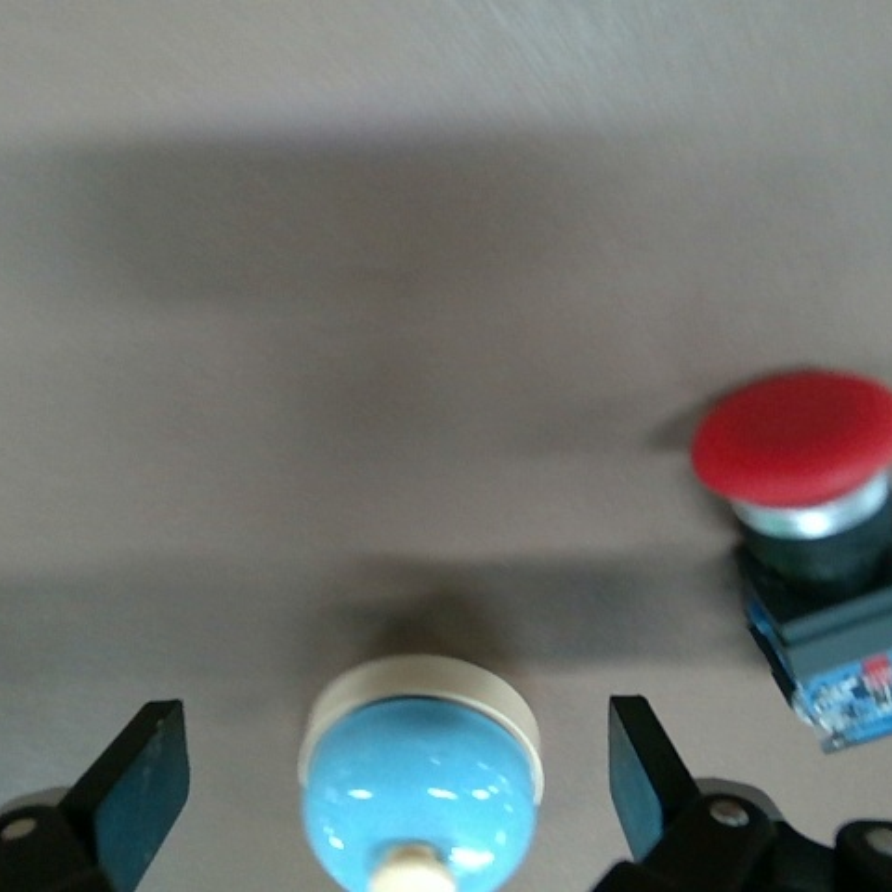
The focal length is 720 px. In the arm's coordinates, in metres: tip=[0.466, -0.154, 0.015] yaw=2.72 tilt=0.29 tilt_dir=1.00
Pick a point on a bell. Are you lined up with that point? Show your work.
Bell: pixel (420, 790)
Going straight down, the gripper lands at: (405, 646)
Error right in the picture ≈ 0.005 m
Error up in the picture ≈ -0.019 m
Picture right, in the arm's axes = (cos(yaw), sin(yaw)) = (cos(2.72), sin(2.72)) = (-0.912, 0.409)
Picture up, in the arm's axes = (-sin(yaw), cos(yaw)) = (-0.409, -0.912)
Move = error right × picture right + error up × picture up = 0.005 × (-0.912, 0.409) + (-0.019) × (-0.409, -0.912) = (0.003, 0.019) m
Target = tip + move = (0.466, -0.154) + (0.003, 0.019) = (0.469, -0.135) m
Length of the move = √(0.003² + 0.019²) = 0.019 m
Lined up (within 0.02 m)? 0.019 < 0.02, so yes
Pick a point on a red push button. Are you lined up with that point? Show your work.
Red push button: pixel (824, 541)
Going straight down, the gripper lands at: (405, 646)
Error right in the picture ≈ 0.083 m
Error up in the picture ≈ 0.049 m
Picture right, in the arm's axes = (cos(yaw), sin(yaw)) = (cos(2.72), sin(2.72)) = (-0.912, 0.409)
Picture up, in the arm's axes = (-sin(yaw), cos(yaw)) = (-0.409, -0.912)
Move = error right × picture right + error up × picture up = 0.083 × (-0.912, 0.409) + 0.049 × (-0.409, -0.912) = (-0.096, -0.011) m
Target = tip + move = (0.466, -0.154) + (-0.096, -0.011) = (0.370, -0.165) m
Length of the move = √((-0.096)² + (-0.011)²) = 0.097 m
Lined up (within 0.02 m)? 0.097 ≥ 0.02, so no
